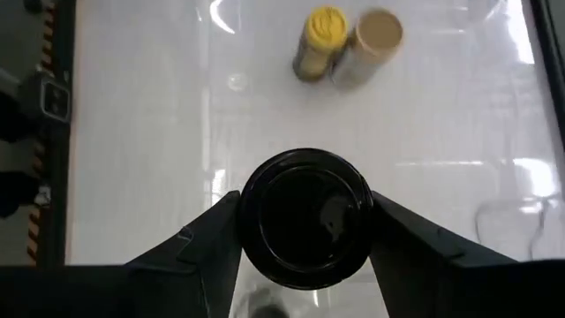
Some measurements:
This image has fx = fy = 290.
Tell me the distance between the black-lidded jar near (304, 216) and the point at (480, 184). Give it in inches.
Straight line: 17.4 in.

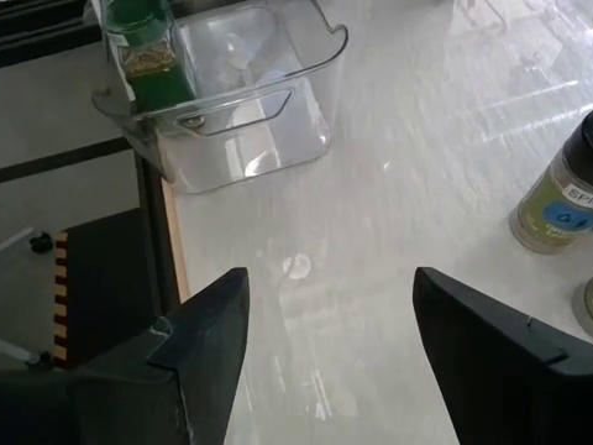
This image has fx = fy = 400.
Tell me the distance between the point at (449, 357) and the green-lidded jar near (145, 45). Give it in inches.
Straight line: 11.4 in.

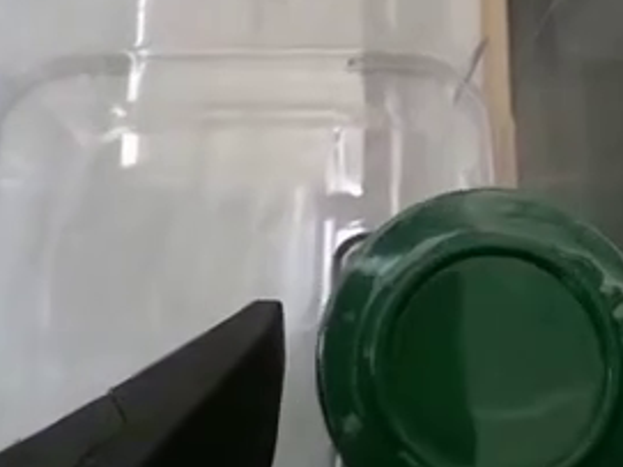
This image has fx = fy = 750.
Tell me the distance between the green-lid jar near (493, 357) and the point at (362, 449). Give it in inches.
Straight line: 0.8 in.

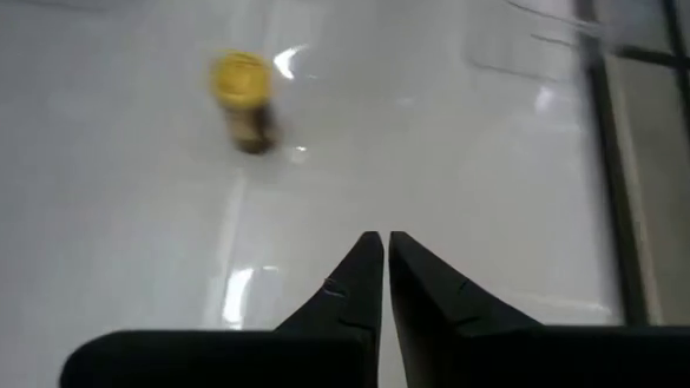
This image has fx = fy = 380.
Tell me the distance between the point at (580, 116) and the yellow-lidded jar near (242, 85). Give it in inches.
Straight line: 15.7 in.

